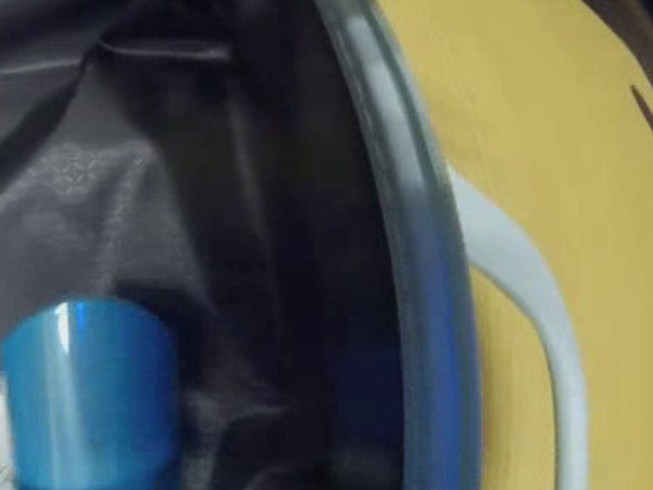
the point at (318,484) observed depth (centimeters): 13
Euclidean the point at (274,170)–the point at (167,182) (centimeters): 3
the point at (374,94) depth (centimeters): 13
